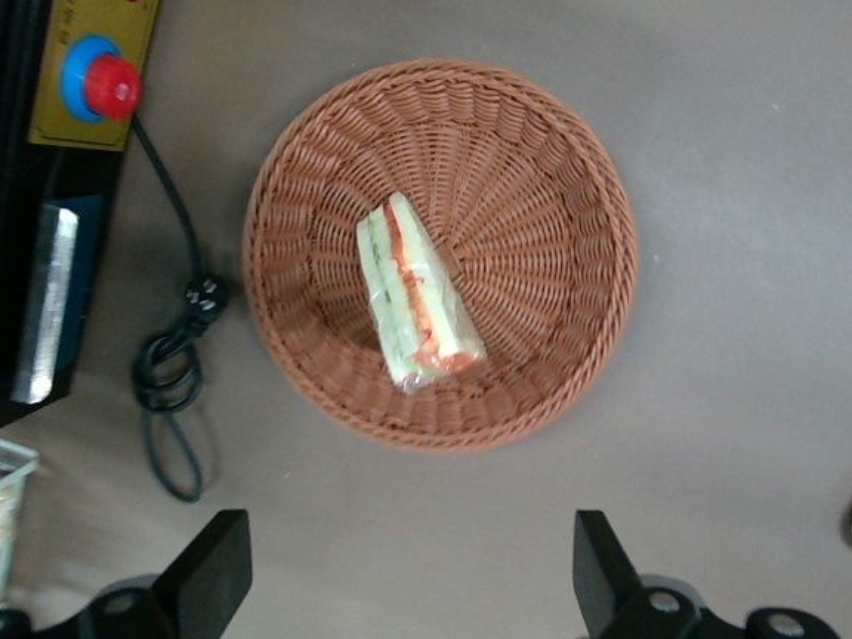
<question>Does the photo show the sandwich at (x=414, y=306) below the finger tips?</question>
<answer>Nope.</answer>
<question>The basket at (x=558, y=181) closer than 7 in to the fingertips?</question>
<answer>Nope.</answer>
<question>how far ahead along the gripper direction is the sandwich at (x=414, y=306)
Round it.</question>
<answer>It's 23 cm.</answer>
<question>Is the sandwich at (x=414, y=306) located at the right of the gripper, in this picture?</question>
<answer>Nope.</answer>
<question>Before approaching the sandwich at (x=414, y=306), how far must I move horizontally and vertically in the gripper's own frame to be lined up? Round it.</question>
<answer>The gripper should go 2 cm left and 3 cm up.</answer>
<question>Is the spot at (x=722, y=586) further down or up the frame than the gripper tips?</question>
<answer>In the frame, the spot at (x=722, y=586) appears further down.</answer>
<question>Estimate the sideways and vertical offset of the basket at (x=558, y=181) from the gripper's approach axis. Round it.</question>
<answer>To center the basket at (x=558, y=181) on the tool axis, the gripper moves 9 cm right and 12 cm up.</answer>
